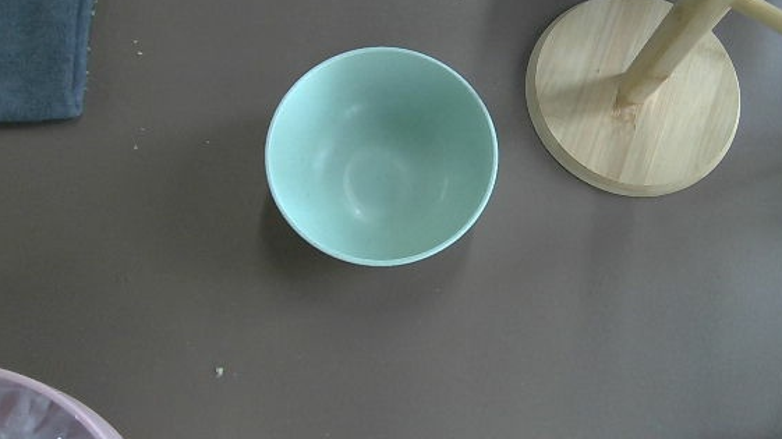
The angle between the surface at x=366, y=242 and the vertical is 32°.
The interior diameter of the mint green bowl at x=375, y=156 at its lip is 12.4 centimetres.
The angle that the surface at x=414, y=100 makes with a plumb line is 34°.
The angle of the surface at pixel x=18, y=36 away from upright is 83°.
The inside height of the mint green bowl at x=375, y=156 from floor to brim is 5.0 centimetres.
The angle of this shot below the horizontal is 77°.
